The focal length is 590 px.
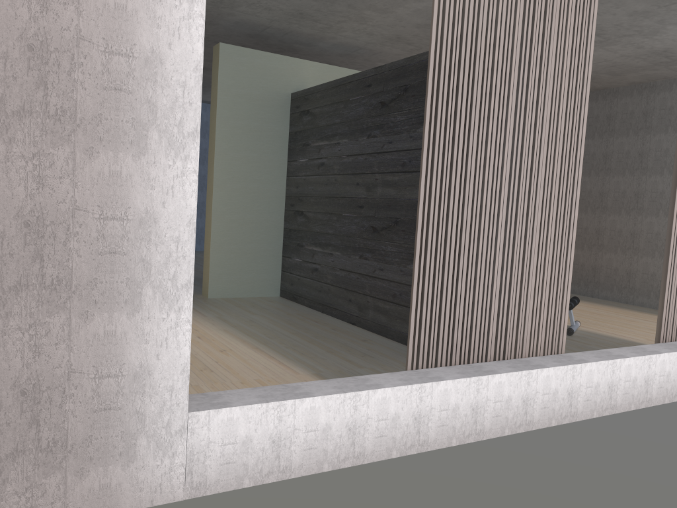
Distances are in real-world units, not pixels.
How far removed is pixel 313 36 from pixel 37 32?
4853 millimetres

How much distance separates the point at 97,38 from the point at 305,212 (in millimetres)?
4082

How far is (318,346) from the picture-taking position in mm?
4176

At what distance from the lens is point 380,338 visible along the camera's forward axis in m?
4.56

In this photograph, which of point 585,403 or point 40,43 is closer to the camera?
point 40,43

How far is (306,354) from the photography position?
393 cm

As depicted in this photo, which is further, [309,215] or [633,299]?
[633,299]

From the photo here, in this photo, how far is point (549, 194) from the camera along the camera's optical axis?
311 centimetres

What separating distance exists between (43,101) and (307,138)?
4.19 metres

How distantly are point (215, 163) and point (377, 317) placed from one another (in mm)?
2349

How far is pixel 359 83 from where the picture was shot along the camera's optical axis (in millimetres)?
4971

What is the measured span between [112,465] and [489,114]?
7.27ft

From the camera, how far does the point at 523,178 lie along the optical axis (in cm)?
300

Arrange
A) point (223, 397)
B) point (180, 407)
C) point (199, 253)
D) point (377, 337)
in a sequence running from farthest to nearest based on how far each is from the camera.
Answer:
point (199, 253)
point (377, 337)
point (223, 397)
point (180, 407)

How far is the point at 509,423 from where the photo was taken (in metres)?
2.83

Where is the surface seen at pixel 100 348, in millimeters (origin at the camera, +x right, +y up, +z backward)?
(-745, -297, -1838)

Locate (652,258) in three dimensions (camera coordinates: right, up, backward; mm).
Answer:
(3837, -61, -7171)

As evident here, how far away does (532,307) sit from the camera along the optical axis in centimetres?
316

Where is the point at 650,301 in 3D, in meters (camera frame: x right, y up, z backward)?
(3.82, -0.59, -7.18)

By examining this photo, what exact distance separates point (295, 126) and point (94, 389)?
4.55 meters

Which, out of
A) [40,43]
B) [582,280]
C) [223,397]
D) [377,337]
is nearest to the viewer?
[40,43]

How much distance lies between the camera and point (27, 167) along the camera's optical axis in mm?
1686

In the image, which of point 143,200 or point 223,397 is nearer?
point 143,200
